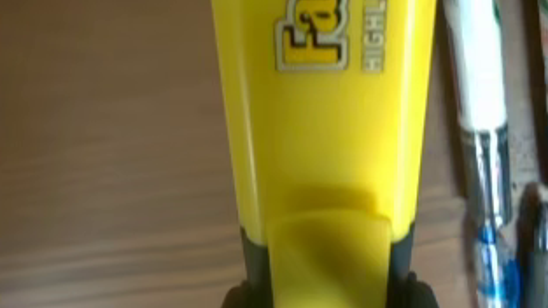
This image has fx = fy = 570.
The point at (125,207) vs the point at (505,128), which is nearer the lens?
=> point at (505,128)
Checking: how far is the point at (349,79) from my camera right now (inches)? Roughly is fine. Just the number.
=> 3
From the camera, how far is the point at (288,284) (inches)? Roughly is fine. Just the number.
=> 3
